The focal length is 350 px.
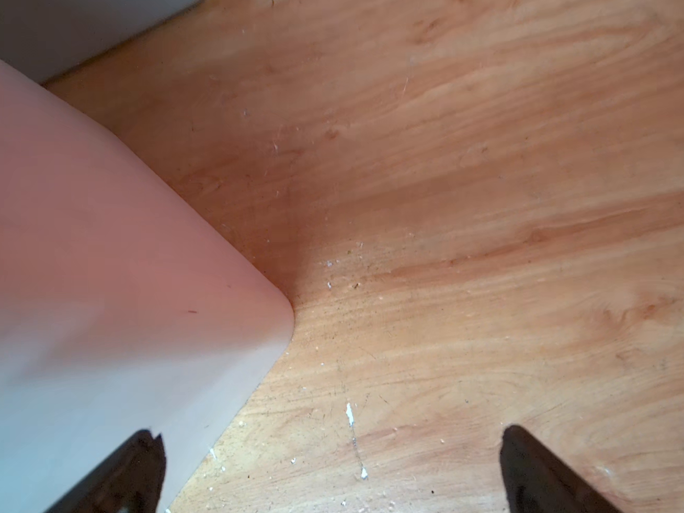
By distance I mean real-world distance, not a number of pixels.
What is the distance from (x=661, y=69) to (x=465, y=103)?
124mm

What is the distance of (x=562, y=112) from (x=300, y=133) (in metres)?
0.189

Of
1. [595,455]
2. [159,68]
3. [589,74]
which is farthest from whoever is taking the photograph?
[159,68]

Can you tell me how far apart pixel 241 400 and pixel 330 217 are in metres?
0.135

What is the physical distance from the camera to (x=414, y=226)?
0.251m

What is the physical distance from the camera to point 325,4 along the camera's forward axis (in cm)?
29.7

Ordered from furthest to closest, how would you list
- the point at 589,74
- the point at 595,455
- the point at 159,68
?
the point at 159,68, the point at 589,74, the point at 595,455

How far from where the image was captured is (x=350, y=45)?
0.285m

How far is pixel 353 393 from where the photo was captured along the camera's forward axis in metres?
0.241

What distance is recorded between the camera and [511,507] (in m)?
0.094

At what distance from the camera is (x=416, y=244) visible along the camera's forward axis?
0.817ft

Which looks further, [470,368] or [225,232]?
[225,232]

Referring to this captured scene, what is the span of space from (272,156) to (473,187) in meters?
0.155

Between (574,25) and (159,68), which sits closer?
(574,25)

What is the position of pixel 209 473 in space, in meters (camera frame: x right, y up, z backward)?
(-0.095, -0.144, -0.250)

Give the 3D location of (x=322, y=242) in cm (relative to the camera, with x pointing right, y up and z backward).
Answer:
(-1.5, 1.0, -26.2)

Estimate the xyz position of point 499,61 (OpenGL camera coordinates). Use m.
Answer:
(0.115, 0.134, -0.259)

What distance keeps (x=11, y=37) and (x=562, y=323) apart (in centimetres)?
47.2

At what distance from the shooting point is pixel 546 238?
0.234 meters

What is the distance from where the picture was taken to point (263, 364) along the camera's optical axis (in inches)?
8.97

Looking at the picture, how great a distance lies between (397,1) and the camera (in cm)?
28.4

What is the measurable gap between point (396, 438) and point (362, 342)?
0.197 feet
